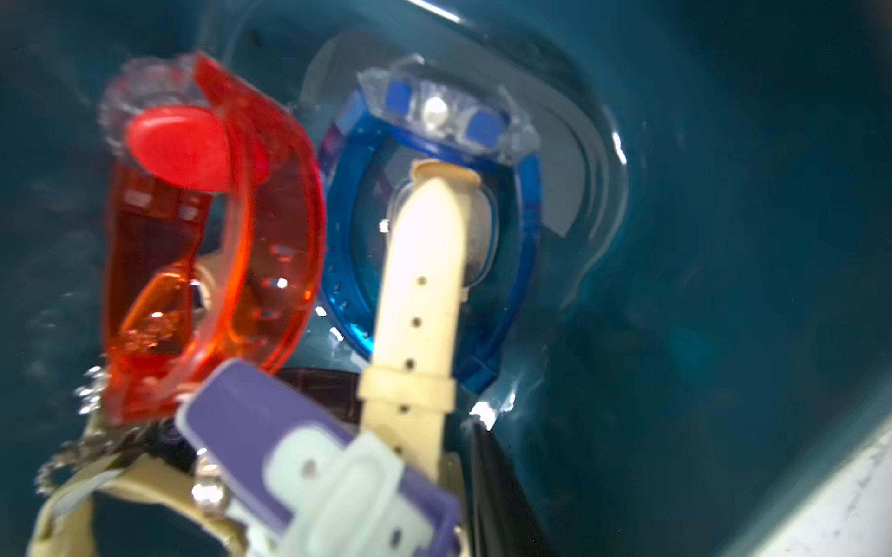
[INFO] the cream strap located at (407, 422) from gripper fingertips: 0.052 m.
